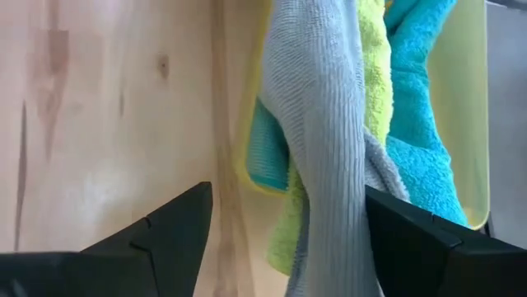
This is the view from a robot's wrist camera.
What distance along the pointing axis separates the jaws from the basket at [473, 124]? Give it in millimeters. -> 112 millimeters along the approach axis.
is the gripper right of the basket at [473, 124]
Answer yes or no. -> no
